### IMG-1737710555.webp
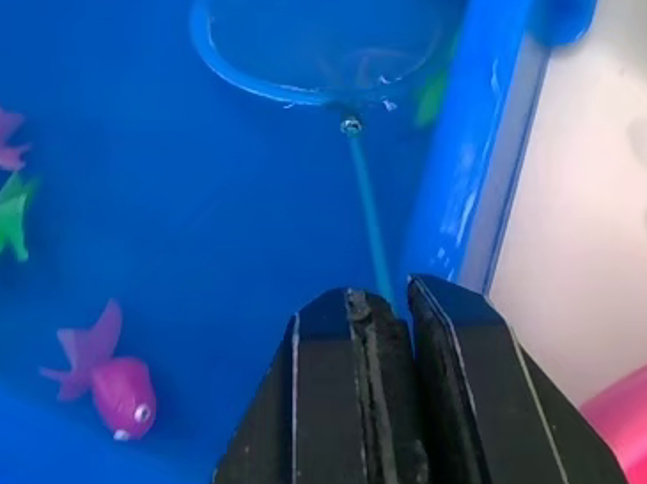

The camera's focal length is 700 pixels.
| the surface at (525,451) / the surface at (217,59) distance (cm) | 15.4 |
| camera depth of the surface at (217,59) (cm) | 19.0 |
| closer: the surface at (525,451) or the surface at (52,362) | surface at (525,451) |
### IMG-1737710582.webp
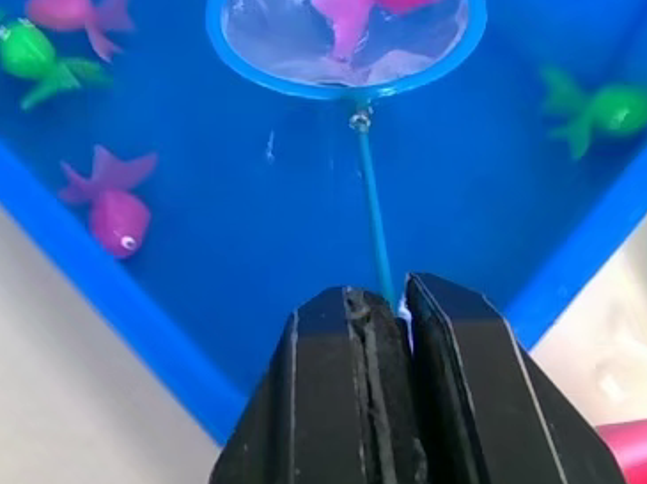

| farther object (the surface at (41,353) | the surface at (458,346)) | surface at (41,353) |
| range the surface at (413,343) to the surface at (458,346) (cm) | 1.1 |
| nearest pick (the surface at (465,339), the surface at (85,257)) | surface at (465,339) |
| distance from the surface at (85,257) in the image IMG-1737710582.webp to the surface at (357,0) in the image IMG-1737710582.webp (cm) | 10.5 |
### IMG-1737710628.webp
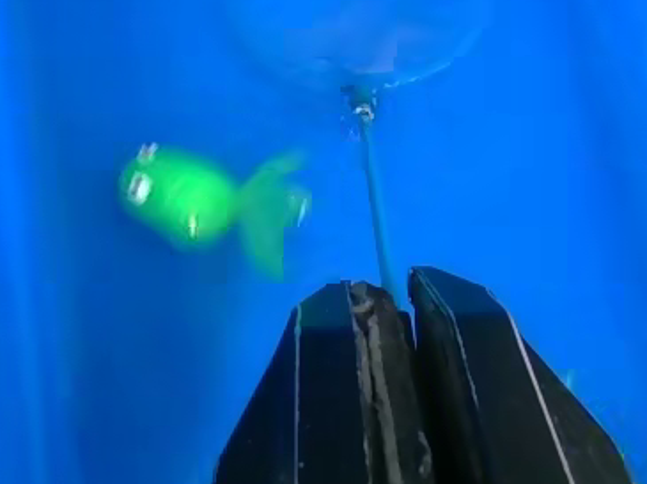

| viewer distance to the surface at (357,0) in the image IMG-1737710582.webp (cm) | 19.9 |
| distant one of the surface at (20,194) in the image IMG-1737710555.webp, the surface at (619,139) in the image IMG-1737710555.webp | surface at (20,194) in the image IMG-1737710555.webp |
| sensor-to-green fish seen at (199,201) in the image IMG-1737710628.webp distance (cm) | 13.8 |
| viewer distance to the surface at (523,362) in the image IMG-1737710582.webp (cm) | 6.8 |
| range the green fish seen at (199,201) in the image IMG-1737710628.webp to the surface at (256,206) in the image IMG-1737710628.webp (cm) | 1.7 |
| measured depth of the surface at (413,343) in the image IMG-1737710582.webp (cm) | 7.9 |
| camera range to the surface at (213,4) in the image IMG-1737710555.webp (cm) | 20.1 |
